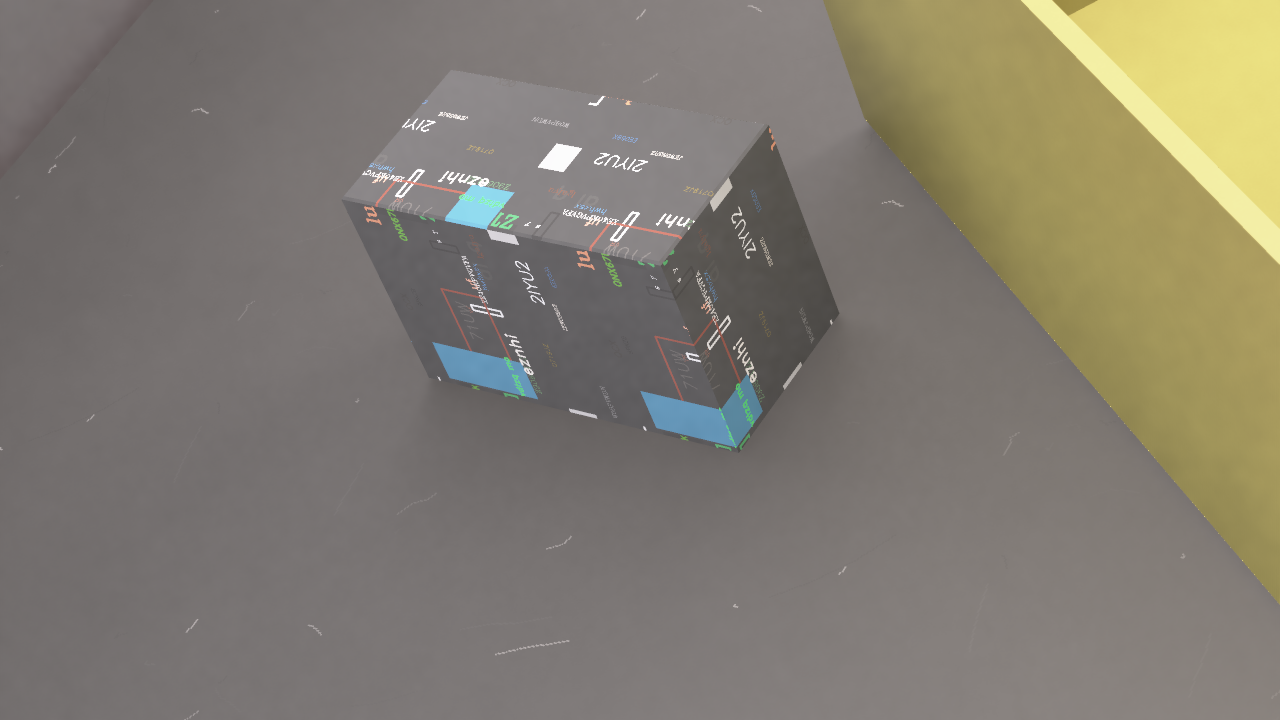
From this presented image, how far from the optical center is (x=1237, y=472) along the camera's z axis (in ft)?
2.895

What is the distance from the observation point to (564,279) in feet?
3.293

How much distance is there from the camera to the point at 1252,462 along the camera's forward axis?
2.831 ft

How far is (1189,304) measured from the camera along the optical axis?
33.22 inches

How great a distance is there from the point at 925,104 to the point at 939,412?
9.2cm

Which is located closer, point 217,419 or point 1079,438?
point 1079,438

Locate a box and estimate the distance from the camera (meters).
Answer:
(596, 255), 0.985 meters

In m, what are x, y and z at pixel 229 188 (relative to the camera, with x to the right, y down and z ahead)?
(-0.144, -0.060, 1.200)

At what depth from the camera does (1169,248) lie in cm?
83.5

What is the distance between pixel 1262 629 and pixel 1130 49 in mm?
250

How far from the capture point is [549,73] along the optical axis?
1189mm

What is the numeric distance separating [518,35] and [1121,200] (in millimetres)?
399

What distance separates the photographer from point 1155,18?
1099 mm

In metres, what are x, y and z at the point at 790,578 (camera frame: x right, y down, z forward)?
(0.043, 0.062, 0.978)

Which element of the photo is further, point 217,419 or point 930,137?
point 217,419

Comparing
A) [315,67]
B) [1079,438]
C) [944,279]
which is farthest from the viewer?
[315,67]

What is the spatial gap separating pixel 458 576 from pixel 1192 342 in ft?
0.856

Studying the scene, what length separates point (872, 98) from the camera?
3.558 feet
